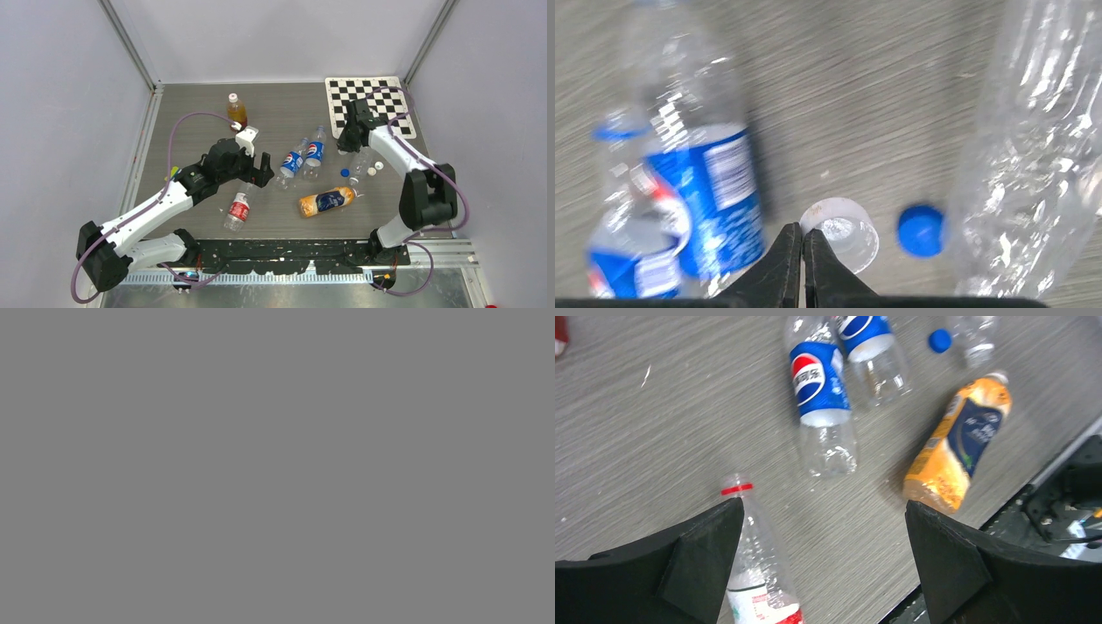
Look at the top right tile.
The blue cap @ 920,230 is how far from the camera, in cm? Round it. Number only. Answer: 22
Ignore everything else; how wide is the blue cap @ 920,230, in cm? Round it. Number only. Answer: 3
